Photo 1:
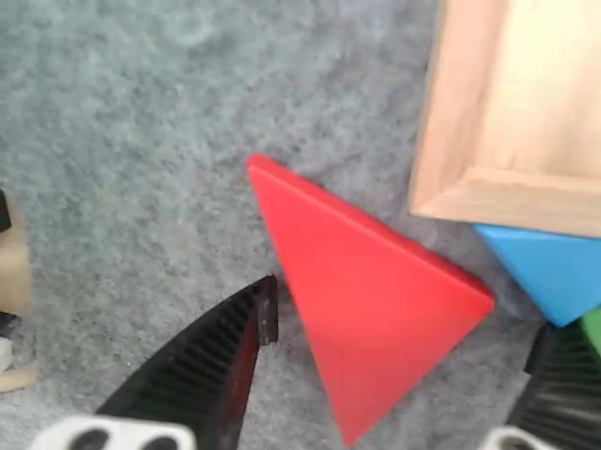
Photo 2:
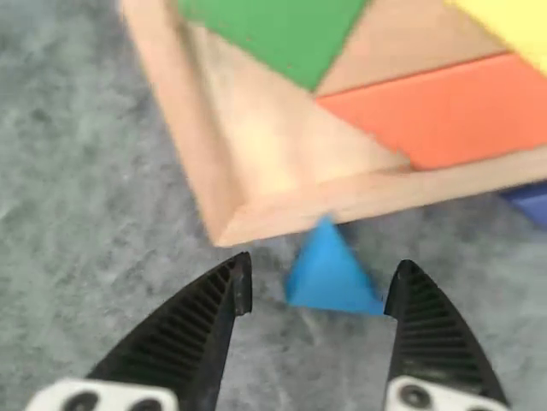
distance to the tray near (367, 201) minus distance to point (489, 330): -4.6 centimeters
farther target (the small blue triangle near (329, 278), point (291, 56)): The small blue triangle near (329, 278)
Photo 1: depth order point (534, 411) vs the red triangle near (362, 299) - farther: The red triangle near (362, 299)
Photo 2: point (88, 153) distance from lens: 11.5 centimeters
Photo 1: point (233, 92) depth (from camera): 10.2 centimeters
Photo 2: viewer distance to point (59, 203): 12.1 centimeters
